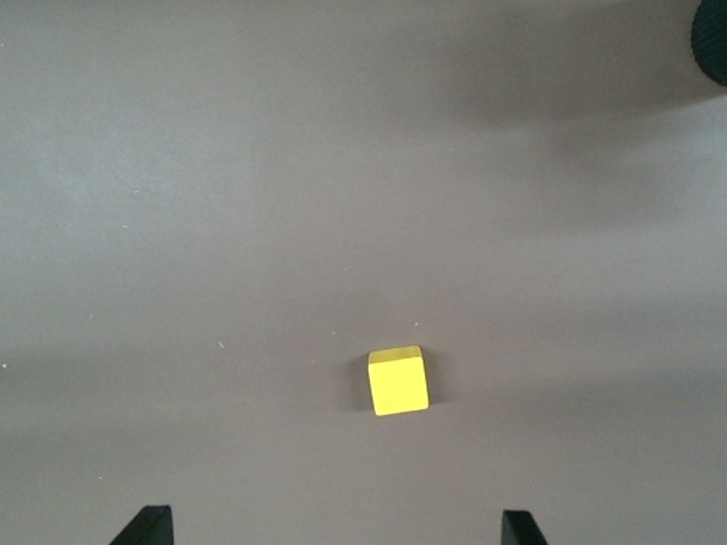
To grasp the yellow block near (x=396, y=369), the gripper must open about 5.0 centimeters.
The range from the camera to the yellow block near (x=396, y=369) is 49.5 centimeters.
